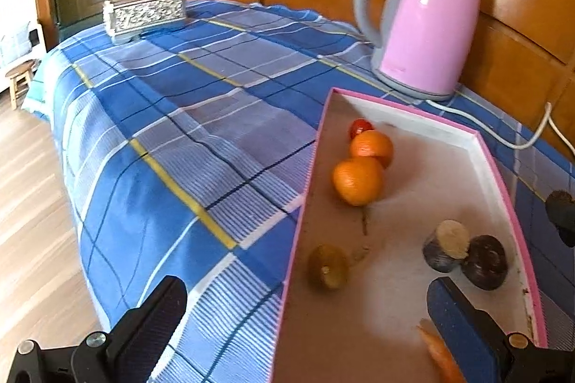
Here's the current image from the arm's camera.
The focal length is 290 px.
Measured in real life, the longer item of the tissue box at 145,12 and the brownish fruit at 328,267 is the tissue box.
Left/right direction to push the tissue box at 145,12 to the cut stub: right.
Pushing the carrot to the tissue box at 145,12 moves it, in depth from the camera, farther
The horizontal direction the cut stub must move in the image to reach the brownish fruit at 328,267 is left.
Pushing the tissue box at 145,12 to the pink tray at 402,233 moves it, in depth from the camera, closer
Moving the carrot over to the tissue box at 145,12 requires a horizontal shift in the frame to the left.
